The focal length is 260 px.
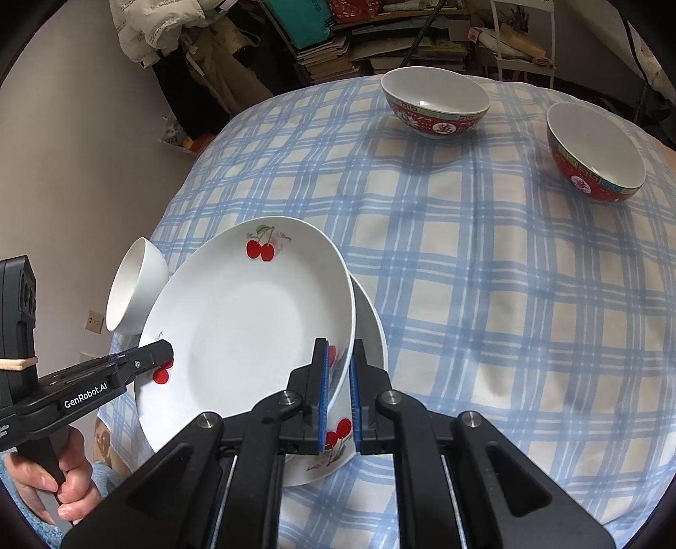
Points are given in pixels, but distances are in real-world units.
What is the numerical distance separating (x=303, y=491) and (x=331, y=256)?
180mm

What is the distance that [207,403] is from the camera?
15.6 cm

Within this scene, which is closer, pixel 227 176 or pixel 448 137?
pixel 448 137

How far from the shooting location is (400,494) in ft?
0.146

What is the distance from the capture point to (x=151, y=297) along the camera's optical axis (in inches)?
9.89

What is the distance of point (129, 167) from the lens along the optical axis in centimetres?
77.3

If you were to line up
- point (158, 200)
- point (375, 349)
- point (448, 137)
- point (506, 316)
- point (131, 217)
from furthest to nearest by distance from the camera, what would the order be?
point (158, 200) > point (131, 217) > point (448, 137) > point (506, 316) > point (375, 349)

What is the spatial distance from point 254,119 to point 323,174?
10.78 inches

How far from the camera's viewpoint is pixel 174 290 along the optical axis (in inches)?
7.33

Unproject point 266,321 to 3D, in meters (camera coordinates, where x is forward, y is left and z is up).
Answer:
(0.164, 0.046, -0.026)

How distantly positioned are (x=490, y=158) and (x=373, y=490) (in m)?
0.287

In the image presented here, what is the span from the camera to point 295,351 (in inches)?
5.83

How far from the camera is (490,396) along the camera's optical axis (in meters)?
0.135

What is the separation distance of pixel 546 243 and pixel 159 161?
4.341 feet

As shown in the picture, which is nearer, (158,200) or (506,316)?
(506,316)

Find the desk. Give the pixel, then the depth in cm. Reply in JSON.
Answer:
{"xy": [464, 253], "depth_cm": 17.5}

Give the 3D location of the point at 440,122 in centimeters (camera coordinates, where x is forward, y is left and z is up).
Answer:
(18.9, -9.2, 14.1)

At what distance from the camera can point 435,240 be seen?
0.613 feet
